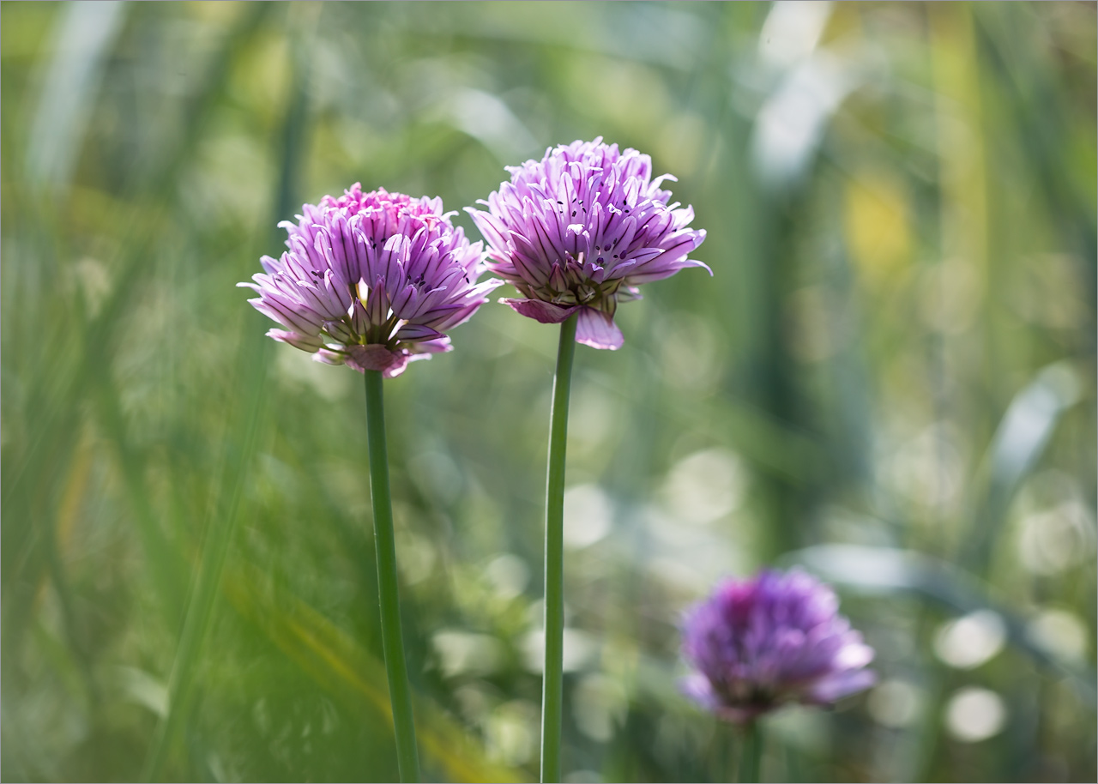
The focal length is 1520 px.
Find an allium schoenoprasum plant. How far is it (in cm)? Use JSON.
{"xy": [576, 286], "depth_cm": 21.5}
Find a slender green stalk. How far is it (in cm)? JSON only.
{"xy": [389, 581], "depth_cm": 19.4}
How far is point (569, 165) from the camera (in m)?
0.215
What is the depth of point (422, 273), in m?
0.212
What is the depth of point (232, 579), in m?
0.248
